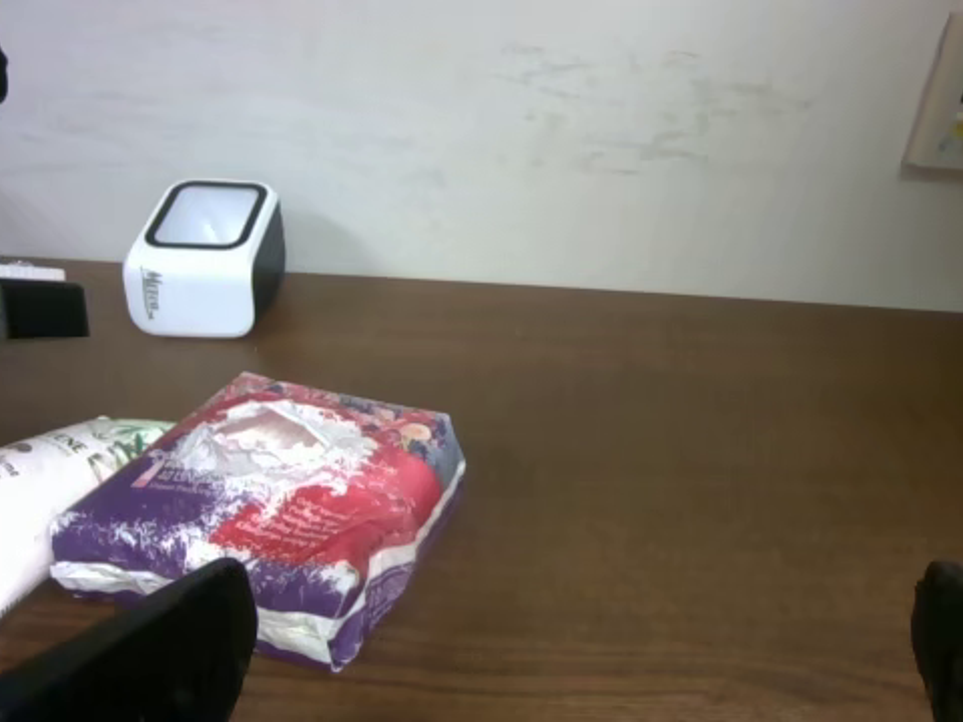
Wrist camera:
**Which way is the white Pantene tube, left or right of the gripper jaws?**
Left

**Would moving the gripper 7.3 cm in its pointing direction leave it still before the white Pantene tube?**
Yes

